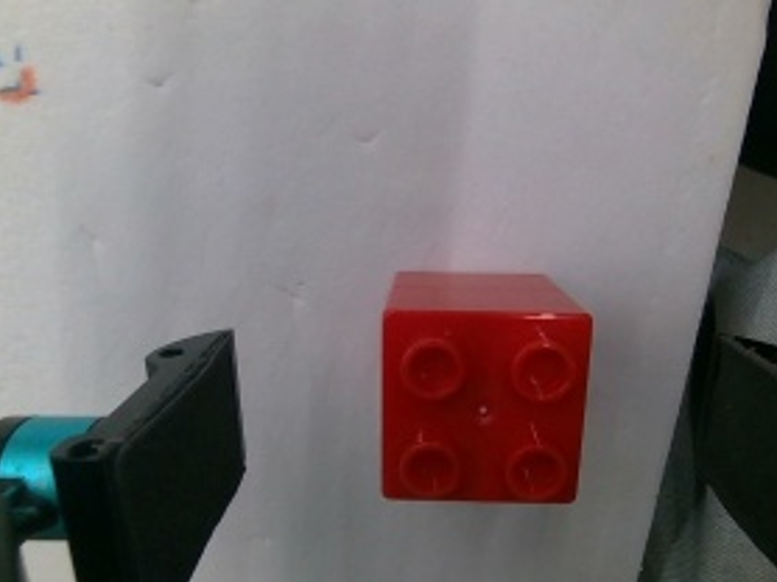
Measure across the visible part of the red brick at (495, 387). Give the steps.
Physical size ≈ 3.3 cm
Endpoints: (381, 384), (585, 391)
Size in pixels = √((585 - 381)² + (391 - 384)²) = 204 px
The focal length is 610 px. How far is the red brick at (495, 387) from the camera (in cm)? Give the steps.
Distance = focal length · physical size / size in pixels = 610 · 3.3 / 204 = 9.9 cm
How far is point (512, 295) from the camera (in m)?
0.11
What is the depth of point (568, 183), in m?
0.13
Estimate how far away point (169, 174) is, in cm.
12.8
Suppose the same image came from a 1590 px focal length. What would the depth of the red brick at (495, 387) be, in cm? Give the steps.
Distance = focal length · physical size / size in pixels = 1590 · 3.3 / 204 = 25.7 cm
